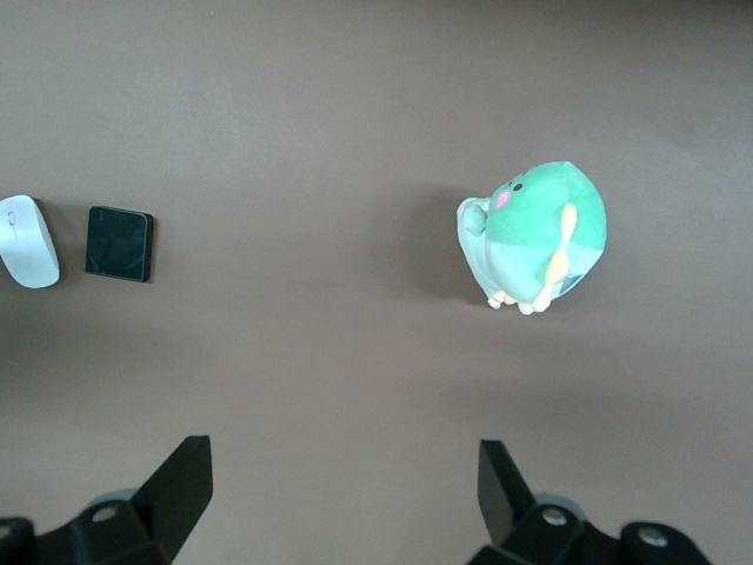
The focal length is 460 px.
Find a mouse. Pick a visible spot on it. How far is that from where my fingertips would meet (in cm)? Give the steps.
Where the fingertips would meet: pixel (349, 450), depth ≈ 16.4 cm
Mouse: pixel (30, 241), depth ≈ 53.8 cm
Forward = object depth - fingertip depth = 53.8 - 16.4 = 37.4 cm
Right of the fingertips ≈ -40.6 cm
Down from the fingertips ≈ -11.0 cm
Straight-line distance = √(forward² + right² + down²) = √(37.4² + (-40.6)² + (-11.0)²) = 56.3 cm
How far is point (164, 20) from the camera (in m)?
0.524
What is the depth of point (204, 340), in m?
0.576
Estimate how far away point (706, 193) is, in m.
0.538
